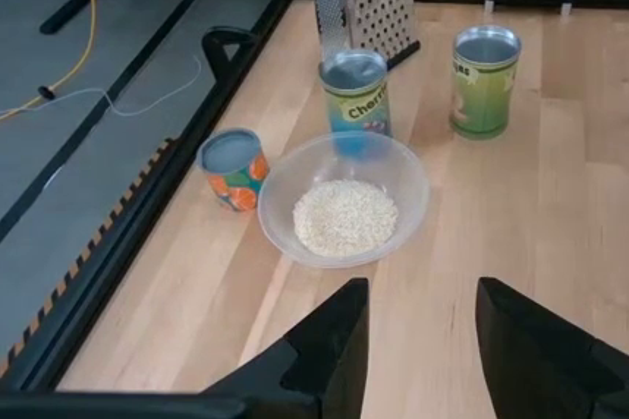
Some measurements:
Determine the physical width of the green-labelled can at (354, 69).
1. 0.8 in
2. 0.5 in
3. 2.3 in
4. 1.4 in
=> 3
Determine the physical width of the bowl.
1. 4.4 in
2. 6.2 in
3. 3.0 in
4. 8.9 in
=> 2
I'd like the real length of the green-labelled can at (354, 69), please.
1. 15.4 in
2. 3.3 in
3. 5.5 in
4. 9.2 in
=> 2
